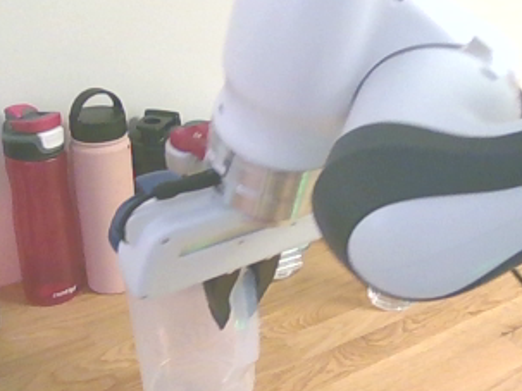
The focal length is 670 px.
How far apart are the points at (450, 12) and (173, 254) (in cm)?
23.0
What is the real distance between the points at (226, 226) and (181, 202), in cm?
3.8
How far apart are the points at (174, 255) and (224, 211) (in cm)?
4.5
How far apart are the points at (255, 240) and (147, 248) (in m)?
0.088
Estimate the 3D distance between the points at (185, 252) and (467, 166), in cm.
23.0
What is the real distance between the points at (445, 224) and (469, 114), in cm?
6.0
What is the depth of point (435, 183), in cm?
29.0
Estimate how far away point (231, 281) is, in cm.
52.7
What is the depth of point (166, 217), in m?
0.426
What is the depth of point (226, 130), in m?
0.410
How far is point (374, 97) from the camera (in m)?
0.346
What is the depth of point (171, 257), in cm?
44.7
